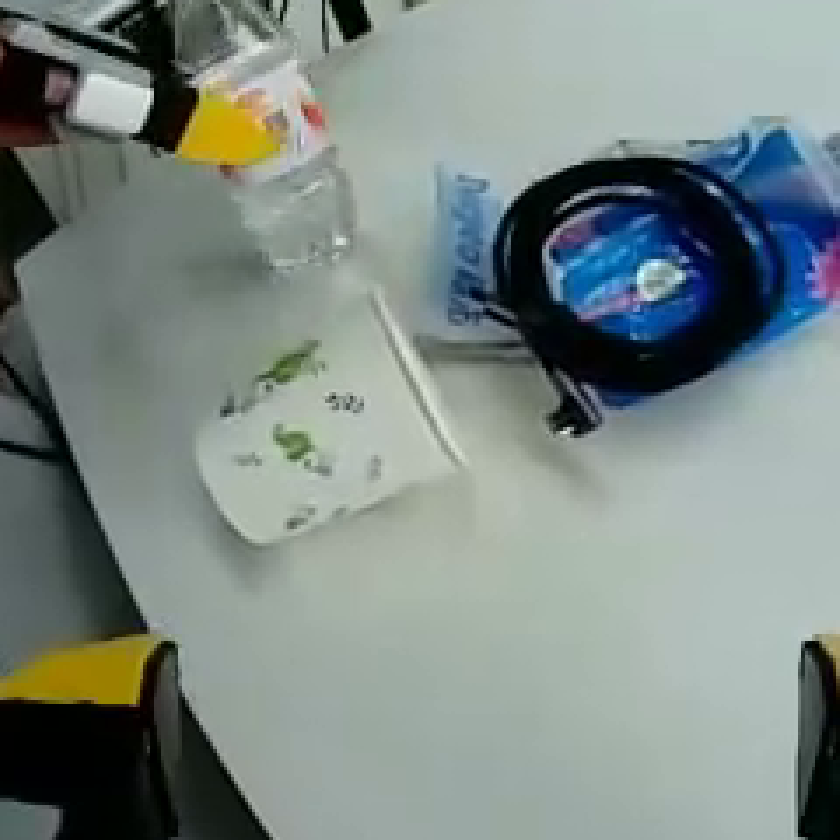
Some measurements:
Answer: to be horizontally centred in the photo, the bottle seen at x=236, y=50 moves right.
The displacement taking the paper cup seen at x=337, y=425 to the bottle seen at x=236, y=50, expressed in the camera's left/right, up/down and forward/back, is 5.9 cm left, 15.0 cm up and 6.7 cm forward.
